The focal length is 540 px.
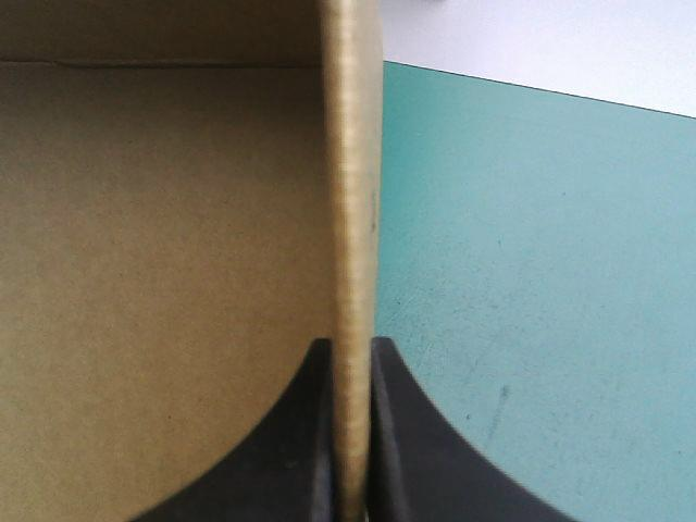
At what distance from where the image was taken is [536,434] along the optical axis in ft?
1.425

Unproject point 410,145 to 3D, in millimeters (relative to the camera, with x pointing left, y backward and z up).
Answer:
(-72, -603, 102)

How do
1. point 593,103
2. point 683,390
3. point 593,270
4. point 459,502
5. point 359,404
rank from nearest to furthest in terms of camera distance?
point 459,502, point 359,404, point 683,390, point 593,270, point 593,103

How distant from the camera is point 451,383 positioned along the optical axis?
46.2 cm

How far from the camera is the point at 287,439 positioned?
79 millimetres

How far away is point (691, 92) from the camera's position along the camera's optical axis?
58.9 cm

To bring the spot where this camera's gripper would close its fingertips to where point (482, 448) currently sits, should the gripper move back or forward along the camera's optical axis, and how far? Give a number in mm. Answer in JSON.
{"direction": "forward", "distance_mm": 311}

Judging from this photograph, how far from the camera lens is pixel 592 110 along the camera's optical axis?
23.71 inches

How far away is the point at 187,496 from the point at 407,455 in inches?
1.15

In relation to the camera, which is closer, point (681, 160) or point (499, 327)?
point (499, 327)

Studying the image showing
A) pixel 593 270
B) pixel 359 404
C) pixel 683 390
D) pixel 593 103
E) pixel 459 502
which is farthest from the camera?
pixel 593 103

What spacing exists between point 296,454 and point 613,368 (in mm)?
452

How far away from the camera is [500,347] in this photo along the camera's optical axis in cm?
47.4

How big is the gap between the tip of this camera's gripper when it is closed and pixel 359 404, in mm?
36

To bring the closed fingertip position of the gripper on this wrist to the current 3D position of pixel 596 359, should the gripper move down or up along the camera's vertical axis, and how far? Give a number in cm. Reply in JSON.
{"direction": "down", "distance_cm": 7.3}

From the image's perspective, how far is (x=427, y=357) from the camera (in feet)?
1.561

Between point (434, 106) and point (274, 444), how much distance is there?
59.3cm

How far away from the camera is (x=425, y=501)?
0.063m

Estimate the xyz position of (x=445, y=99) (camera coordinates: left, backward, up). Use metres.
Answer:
(-0.116, -0.634, 0.160)

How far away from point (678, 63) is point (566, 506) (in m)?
0.480

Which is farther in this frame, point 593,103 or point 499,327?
point 593,103

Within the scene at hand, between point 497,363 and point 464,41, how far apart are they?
16.02 inches

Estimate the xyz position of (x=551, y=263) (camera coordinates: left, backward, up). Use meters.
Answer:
(-0.194, -0.510, -0.026)

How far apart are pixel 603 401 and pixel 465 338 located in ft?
0.386

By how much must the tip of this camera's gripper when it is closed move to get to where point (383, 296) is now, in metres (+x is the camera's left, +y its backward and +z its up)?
(-0.034, -0.389, -0.026)

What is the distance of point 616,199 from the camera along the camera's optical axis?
1.771 feet
